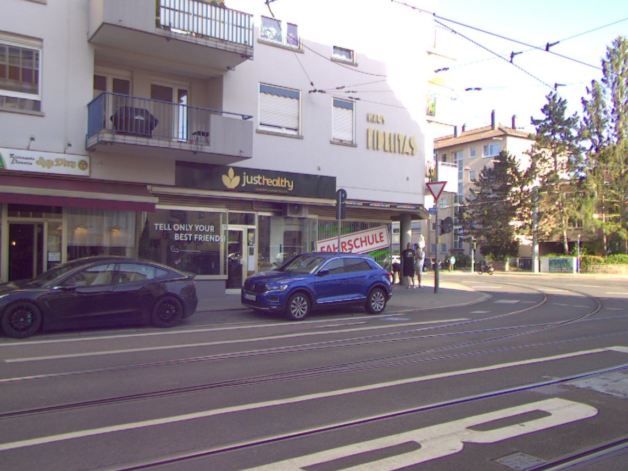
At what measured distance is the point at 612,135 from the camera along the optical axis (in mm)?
49156

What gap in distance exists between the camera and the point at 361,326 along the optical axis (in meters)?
10.6

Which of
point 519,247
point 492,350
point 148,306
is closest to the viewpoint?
point 492,350

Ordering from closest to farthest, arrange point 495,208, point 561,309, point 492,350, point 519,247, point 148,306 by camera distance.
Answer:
point 492,350
point 148,306
point 561,309
point 495,208
point 519,247

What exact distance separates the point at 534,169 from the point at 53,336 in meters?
53.4

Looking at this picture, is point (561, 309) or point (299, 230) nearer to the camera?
point (561, 309)

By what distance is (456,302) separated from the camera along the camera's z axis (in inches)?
671

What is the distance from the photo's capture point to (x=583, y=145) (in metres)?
54.4

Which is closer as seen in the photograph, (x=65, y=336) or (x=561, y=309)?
(x=65, y=336)

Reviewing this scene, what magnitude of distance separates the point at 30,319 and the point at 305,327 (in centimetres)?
523

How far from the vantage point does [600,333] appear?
10323 millimetres

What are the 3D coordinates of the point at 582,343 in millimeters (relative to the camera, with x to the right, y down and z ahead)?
(4170, 1640, 9173)

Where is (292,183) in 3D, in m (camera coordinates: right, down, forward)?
(-0.78, -1.65, 17.84)

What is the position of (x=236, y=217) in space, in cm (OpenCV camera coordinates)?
(-313, -68, 2140)

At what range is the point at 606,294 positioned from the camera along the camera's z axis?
2009cm

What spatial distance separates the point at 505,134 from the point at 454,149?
293 inches

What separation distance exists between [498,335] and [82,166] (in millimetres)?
10504

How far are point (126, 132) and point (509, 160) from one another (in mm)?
53405

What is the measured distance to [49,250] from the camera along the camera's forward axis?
1342cm

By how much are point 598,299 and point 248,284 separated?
1127 centimetres

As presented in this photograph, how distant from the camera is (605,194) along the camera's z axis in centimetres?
5486

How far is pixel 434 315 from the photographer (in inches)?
494

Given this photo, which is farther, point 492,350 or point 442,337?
point 442,337
